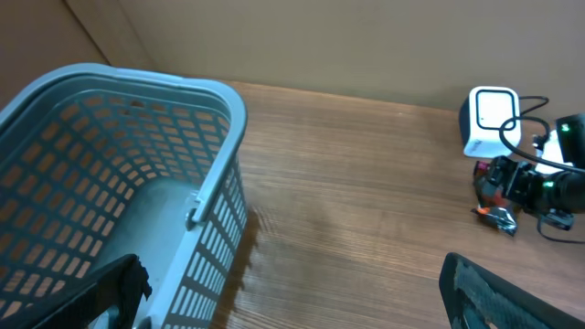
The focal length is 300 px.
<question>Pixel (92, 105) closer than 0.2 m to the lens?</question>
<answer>No</answer>
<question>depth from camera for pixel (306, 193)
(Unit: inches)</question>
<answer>Close to 23.1 in.</answer>
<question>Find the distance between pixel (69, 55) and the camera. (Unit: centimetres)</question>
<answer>Somewhere near 58.7 cm.</answer>
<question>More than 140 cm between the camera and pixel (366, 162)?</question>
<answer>No</answer>
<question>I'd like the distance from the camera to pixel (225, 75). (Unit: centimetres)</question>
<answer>It's about 78.5 cm away.</answer>
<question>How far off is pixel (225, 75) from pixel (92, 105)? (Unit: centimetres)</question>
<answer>I get 40.5 cm.</answer>
